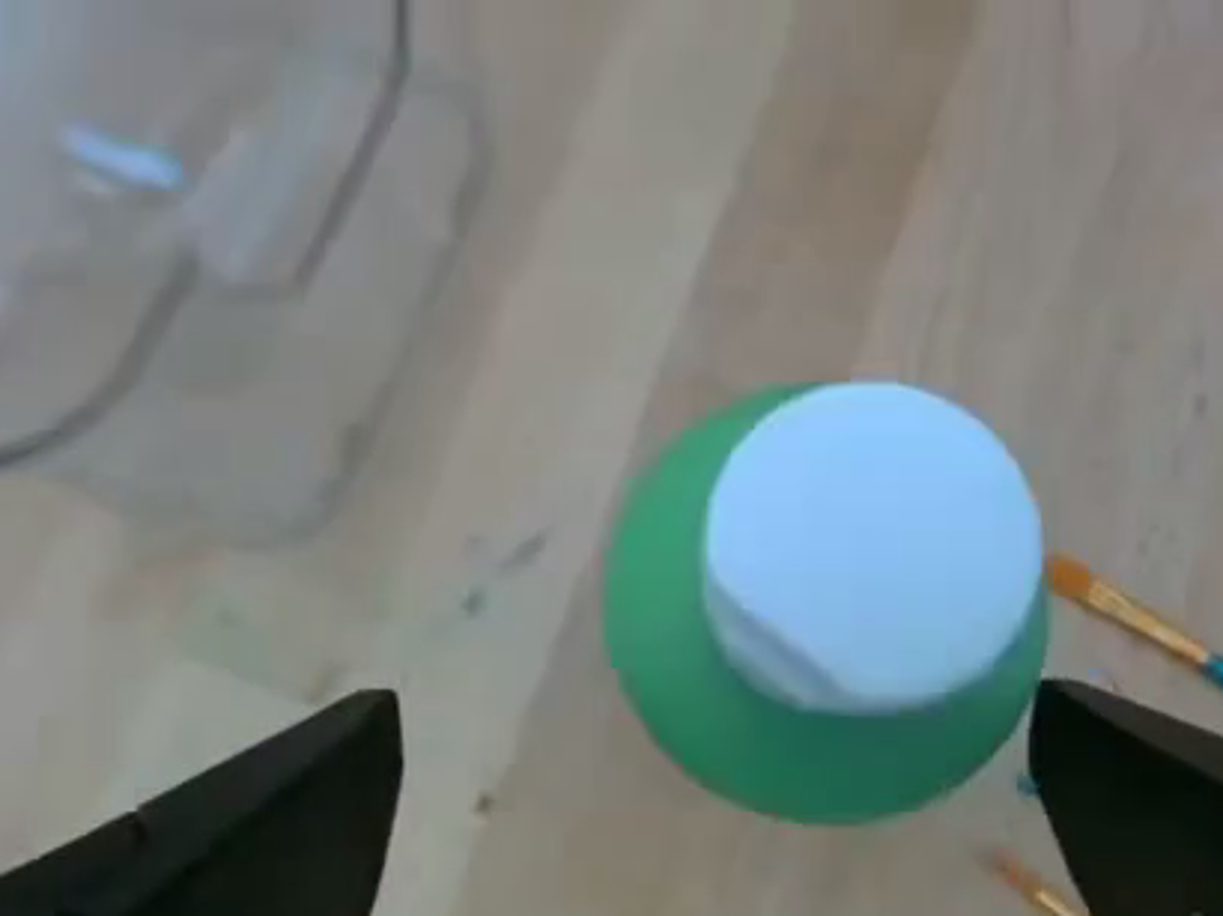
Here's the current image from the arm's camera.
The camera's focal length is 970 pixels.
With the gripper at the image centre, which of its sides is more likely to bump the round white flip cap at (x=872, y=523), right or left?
right
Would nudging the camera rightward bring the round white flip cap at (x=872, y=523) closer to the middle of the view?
yes
